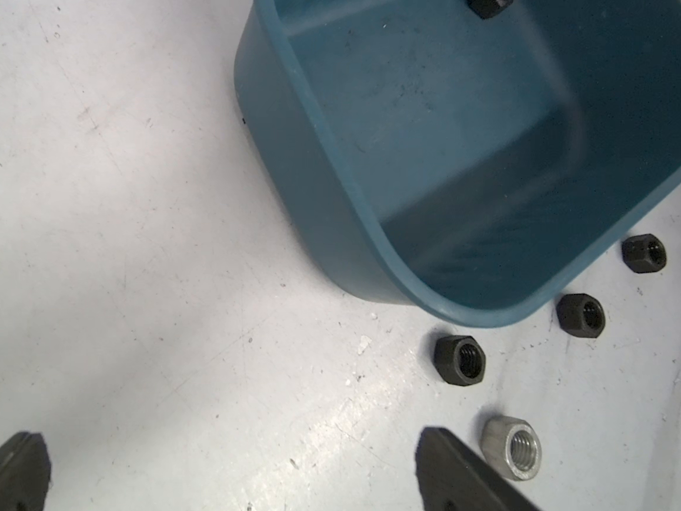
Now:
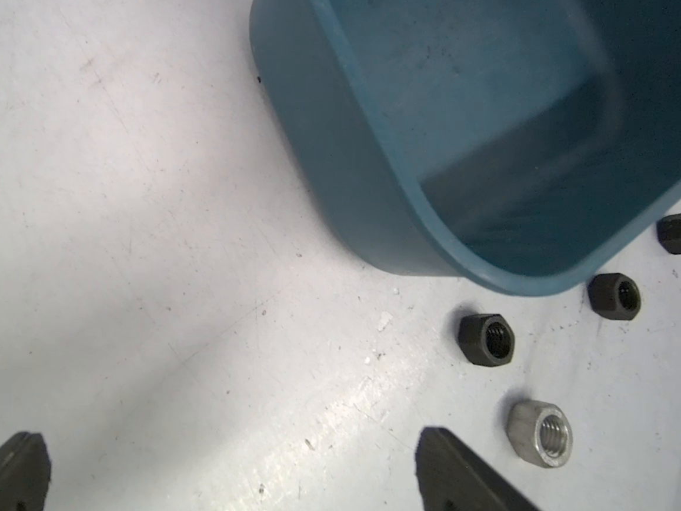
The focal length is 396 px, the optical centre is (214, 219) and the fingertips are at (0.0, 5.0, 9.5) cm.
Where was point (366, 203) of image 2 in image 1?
[339, 241]
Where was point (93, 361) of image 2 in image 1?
[91, 390]
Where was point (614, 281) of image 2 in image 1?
[580, 301]
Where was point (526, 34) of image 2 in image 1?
[494, 70]
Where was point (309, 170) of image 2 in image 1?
[289, 207]
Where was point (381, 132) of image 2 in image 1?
[347, 183]
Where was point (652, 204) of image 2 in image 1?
[607, 231]
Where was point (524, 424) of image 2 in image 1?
[496, 440]
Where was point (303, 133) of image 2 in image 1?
[283, 174]
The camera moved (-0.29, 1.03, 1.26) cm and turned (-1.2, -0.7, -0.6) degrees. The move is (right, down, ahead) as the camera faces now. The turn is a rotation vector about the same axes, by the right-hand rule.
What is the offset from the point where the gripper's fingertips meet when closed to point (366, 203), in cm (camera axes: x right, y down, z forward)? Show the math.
Match in image 1: (339, 241)
Lens distortion: small
Corrected for the turn = (339, 241) rotated by (1.2, 0.7, 0.6) degrees = (344, 234)
Disparity in y = 234 - 203 = 31 px
Pixels from centre = 234 - 219 = 15 px
Depth = (focal length * move down - pixels from centre * move ahead) / disparity = (396 * 1.03 - 15 * 1.26) / 31 = (407.88 - 18.9) / 31 = 388.98 / 31 = 12.5 cm
Right of the camera = (x - centre x) * depth / focal length = (366 - 214) * 12.5 / 396 = 4.8 cm
Down from the camera = (y - centre y) * depth / focal length = (203 - 219) * 12.5 / 396 = -0.5 cm
From the fingertips = (right, down, depth) - fingertips = (4.8, -0.5, 12.5) - (0.0, 5.0, 9.5) = (4.8, -5.5, 3.0) cm
Would the fingertips close on that exact spot? no
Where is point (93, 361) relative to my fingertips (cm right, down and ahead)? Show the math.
Match in image 1: (91, 390)
Lens distortion: small, but non-square pixels can throw off triangulation
Depth by eye: about 14.0 cm
Right of the camera: about -4.3 cm
Down from the camera: about 4.7 cm
From the fingertips = (right, down, depth) - fingertips = (-4.3, 4.7, 14.0) - (0.0, 5.0, 9.5) = (-4.3, -0.3, 4.5) cm
Would the fingertips close on that exact spot? no
